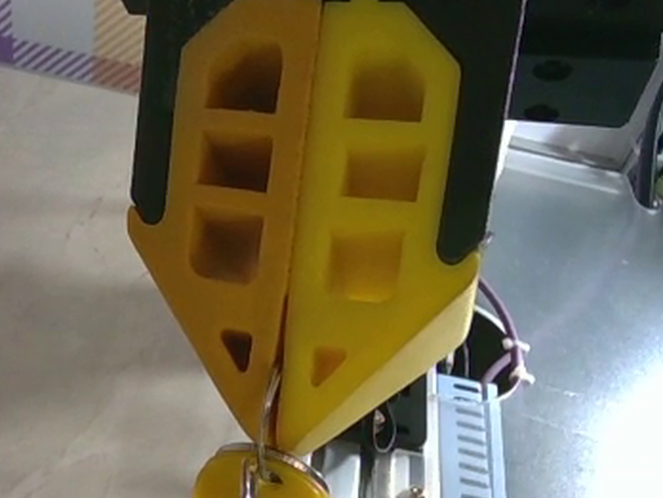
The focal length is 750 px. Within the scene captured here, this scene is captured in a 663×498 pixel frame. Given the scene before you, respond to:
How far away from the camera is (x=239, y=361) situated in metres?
0.106

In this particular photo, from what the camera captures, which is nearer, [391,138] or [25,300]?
[391,138]

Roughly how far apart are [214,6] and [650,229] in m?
0.683

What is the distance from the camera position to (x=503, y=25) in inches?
3.98

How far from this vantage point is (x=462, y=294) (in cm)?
10.1

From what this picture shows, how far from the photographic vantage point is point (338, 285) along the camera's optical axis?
0.349 ft

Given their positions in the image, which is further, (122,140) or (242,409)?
(122,140)

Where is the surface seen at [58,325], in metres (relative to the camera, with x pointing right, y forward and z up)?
(-0.180, 0.474, -0.050)

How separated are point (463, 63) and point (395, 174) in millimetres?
17

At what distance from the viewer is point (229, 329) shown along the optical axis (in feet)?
0.343

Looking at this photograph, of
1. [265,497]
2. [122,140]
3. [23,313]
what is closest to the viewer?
[265,497]

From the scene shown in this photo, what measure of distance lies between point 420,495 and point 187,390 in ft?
0.506

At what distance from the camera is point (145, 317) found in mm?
499

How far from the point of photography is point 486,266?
626mm

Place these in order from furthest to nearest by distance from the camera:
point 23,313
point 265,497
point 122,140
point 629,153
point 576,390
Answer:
point 629,153 → point 122,140 → point 576,390 → point 23,313 → point 265,497

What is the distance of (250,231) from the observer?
108 mm

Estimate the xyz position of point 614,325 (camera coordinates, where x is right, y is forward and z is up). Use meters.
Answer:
(0.216, 0.604, -0.060)

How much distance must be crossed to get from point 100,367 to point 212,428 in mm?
83

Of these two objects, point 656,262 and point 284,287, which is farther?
point 656,262

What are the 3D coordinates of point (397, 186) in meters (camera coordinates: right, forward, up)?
(0.009, 0.107, 0.009)

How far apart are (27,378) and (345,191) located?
1.287 feet

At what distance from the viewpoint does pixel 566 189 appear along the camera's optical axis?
74.6cm

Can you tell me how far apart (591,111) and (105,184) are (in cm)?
49.9
